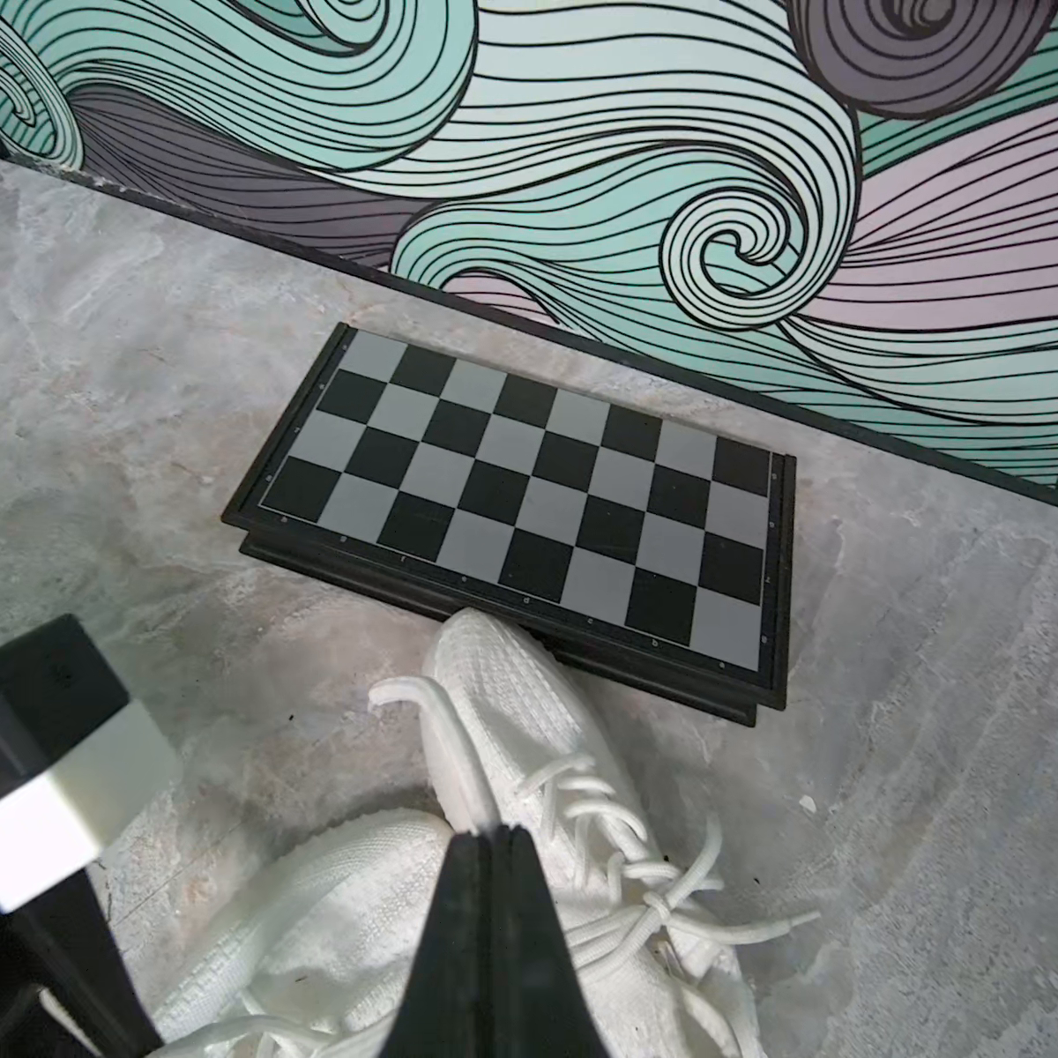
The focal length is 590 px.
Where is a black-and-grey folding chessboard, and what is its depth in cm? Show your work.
Pixel: (450, 487)
Edges: (278, 424), (788, 597)
Apparent span = √((788 - 278)² + (597 - 424)²) = 539 px
Actual span ≈ 31.8 cm
Distance from the camera = focal length × actual span / apparent span = 590 × 31.8 / 539 = 34.8 cm
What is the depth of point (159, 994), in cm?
26.8
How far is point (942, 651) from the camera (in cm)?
36.1
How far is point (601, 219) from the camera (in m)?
0.435
